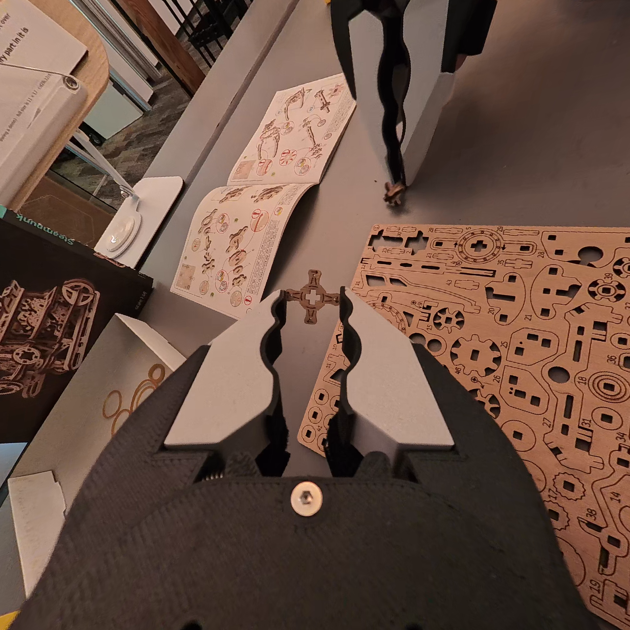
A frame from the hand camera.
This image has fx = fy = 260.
hey which is further back, pixel (188,336) or pixel (319,254)
Answer:
Pixel (188,336)
Give me the range from the camera to pixel (88,77). No need to be exact. Don't use digits.
Answer:
Twenty-eight centimetres
From where the camera stands, is pixel (325,220) or pixel (289,382) closer?
Answer:
Pixel (289,382)
What distance is pixel (325,214) from the camera at? No need to be exact. Don't use digits.
Answer:
Twenty-three centimetres
I'd like to know the distance between pixel (319,254) and pixel (420,0). No need to be exact. Don't use digits.
Answer:
Fifteen centimetres
From this vantage point, how far off is pixel (420,0)? No need to be exact. Don't use digits.
Answer:
Fourteen centimetres
Estimate the real-world distance between pixel (88,77) and pixel (325,214). No need to be exact. Don't use digits.
Answer:
Thirty centimetres
